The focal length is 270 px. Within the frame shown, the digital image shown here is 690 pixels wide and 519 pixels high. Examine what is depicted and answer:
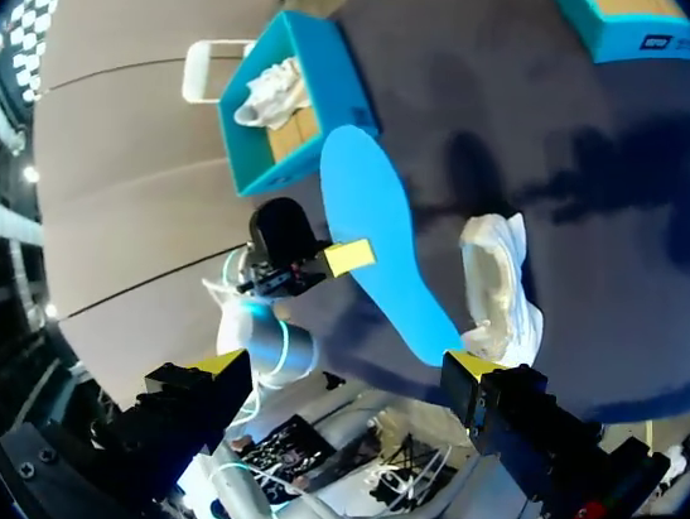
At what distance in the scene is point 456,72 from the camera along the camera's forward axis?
313mm

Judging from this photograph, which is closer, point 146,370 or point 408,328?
point 408,328

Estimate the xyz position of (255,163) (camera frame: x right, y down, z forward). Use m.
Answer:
(-0.246, -0.262, 0.666)

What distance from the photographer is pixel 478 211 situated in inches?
14.97

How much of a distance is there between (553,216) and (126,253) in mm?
1755

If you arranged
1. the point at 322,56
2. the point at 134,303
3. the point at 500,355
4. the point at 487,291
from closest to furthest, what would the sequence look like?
the point at 500,355
the point at 487,291
the point at 322,56
the point at 134,303

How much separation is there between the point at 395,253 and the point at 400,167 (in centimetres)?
29.4

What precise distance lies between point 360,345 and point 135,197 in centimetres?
153.2

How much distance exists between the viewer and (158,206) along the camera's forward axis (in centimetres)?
131.1

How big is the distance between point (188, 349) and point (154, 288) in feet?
1.666

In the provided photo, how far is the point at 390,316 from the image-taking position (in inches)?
10.11

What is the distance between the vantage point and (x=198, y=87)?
1232 mm

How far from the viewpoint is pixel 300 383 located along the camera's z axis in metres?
2.121

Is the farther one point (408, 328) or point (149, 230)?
point (149, 230)

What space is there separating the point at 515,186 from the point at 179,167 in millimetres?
1813

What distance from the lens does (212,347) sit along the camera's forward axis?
163.4cm

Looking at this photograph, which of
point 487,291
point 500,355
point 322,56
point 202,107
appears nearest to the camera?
point 500,355

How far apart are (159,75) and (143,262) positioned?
122.8cm

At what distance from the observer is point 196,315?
146.2cm

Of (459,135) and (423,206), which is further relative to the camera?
(423,206)

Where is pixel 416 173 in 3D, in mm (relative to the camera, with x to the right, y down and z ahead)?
(125, -150, 435)

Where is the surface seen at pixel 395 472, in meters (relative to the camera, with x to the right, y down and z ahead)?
(0.421, 1.805, 1.684)

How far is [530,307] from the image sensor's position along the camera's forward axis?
1.128ft
